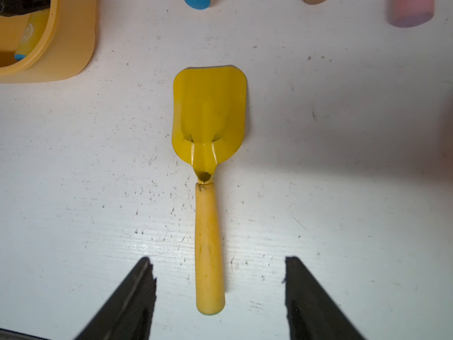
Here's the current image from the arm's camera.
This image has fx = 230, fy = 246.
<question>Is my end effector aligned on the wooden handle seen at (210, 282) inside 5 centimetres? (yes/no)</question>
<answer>no</answer>
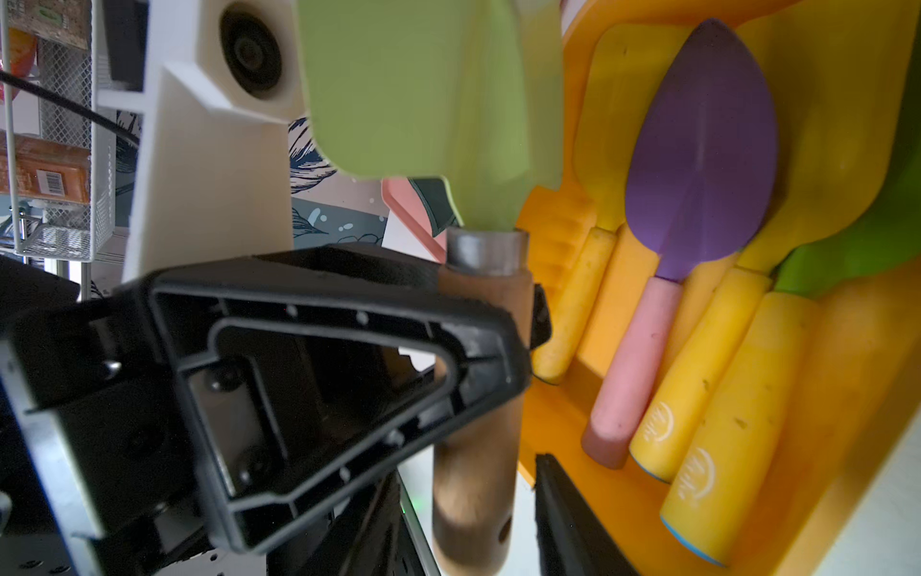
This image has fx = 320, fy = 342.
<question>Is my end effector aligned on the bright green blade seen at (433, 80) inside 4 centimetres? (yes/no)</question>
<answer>no</answer>
